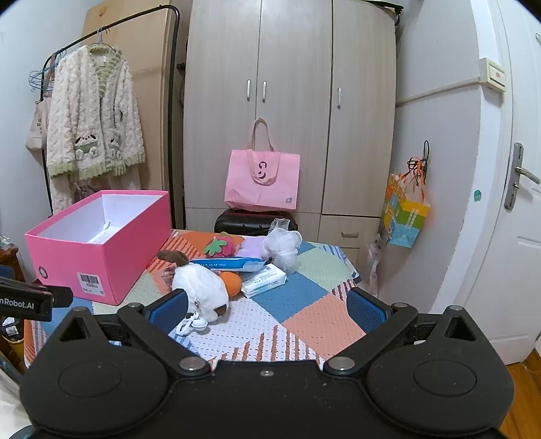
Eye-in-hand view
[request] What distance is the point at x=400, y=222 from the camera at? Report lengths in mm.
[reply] 853 millimetres.
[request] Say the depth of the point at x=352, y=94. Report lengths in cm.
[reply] 103.7 centimetres.
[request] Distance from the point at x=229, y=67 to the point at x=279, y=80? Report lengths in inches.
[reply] 9.8 inches.
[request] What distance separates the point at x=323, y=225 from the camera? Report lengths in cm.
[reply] 131.5 centimetres.
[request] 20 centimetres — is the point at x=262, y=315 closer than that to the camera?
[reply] No.
